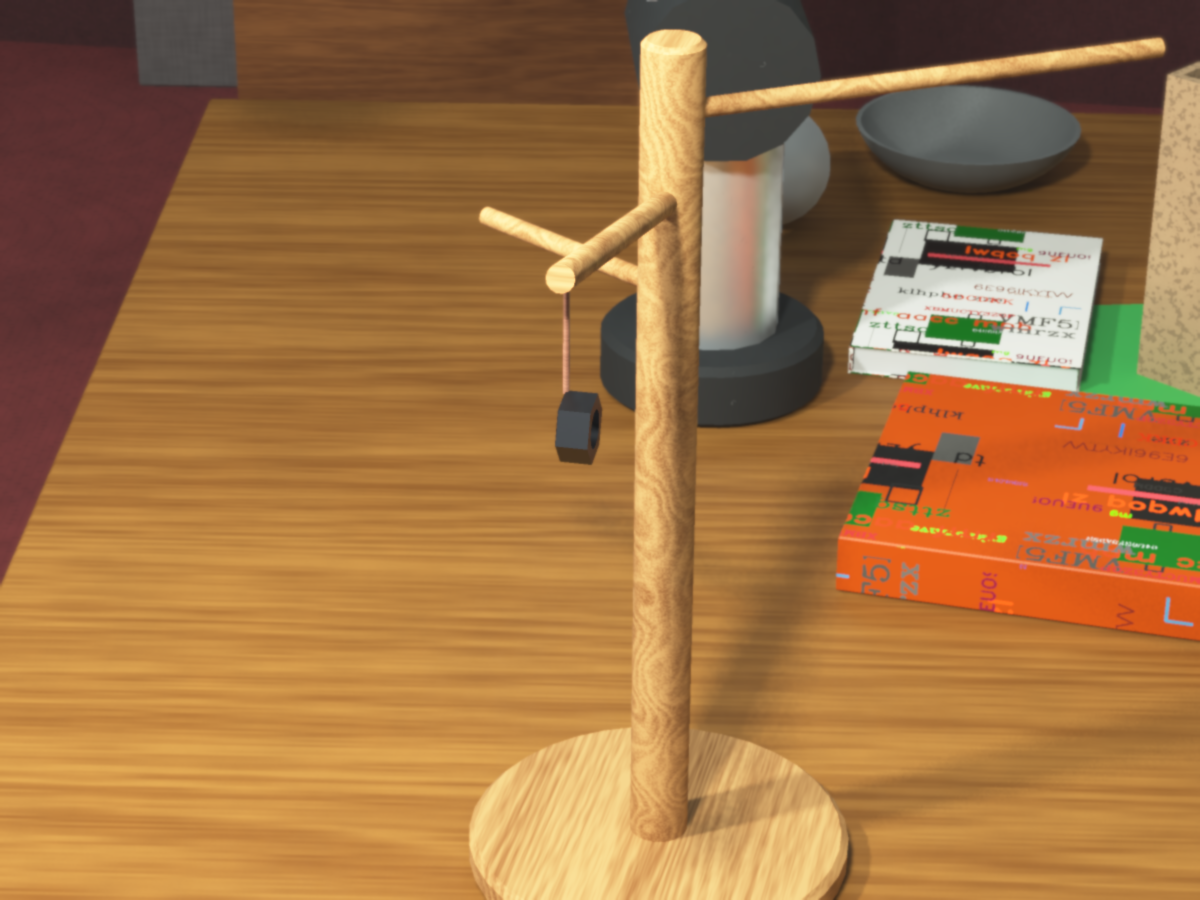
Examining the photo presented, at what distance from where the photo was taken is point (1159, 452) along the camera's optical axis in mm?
1397

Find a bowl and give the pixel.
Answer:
[967, 136]

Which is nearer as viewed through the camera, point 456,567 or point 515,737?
point 515,737

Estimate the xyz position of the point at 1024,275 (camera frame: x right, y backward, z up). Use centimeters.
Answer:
(24.0, -161.8, 9.9)

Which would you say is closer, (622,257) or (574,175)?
(622,257)

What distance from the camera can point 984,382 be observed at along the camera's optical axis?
146.6 cm

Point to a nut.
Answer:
[578, 427]

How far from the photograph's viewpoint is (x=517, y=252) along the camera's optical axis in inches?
66.40

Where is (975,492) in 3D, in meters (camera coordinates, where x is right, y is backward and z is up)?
(0.179, -1.359, -0.020)

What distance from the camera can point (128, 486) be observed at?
4.663 ft

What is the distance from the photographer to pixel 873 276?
1.659m

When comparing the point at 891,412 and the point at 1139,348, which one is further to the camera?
the point at 1139,348

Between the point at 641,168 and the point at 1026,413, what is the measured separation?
18.87 inches

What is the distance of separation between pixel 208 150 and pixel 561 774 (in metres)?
0.772

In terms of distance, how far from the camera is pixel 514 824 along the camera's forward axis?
3.735 feet

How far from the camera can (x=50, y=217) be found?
139.38 inches

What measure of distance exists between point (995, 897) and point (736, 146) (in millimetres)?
451

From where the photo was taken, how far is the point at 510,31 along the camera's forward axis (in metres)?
3.180

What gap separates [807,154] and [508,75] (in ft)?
5.103
